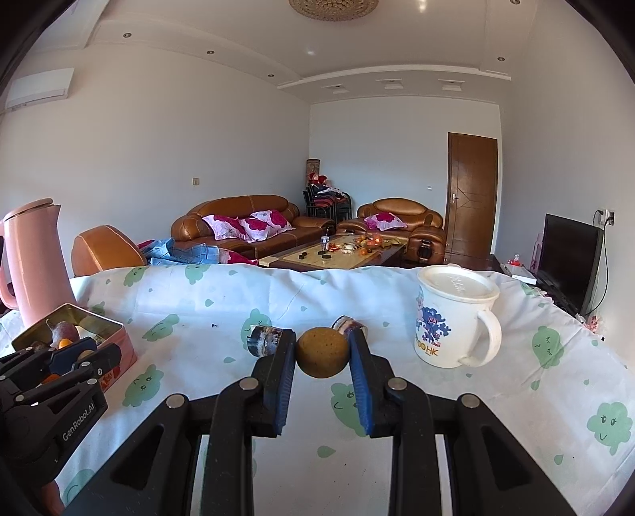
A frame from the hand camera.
1. Point column 524, row 205 or the tin located at column 113, row 336: which one is nearer the camera?
The tin located at column 113, row 336
2. Please tell me the depth of the white lidded mug located at column 451, row 318 as seen from the camera. No need to be exact.
About 0.2 metres
3. Tell me if point column 120, row 364 is farther away than point column 524, row 246.
No
